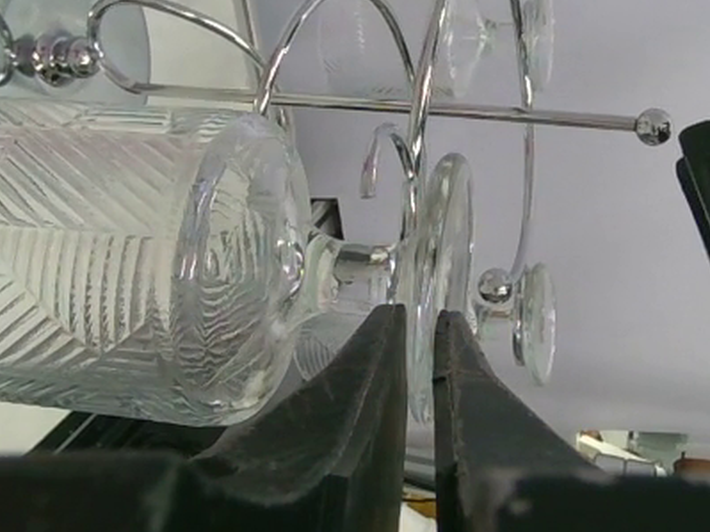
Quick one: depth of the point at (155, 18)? 48.0 cm
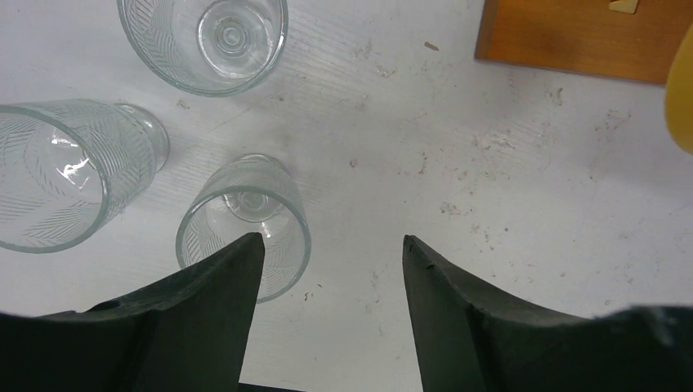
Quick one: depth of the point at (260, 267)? 14.6 cm
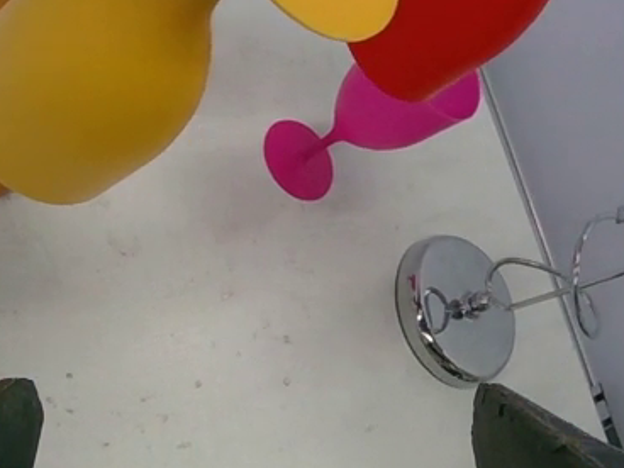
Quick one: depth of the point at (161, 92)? 26.1 cm
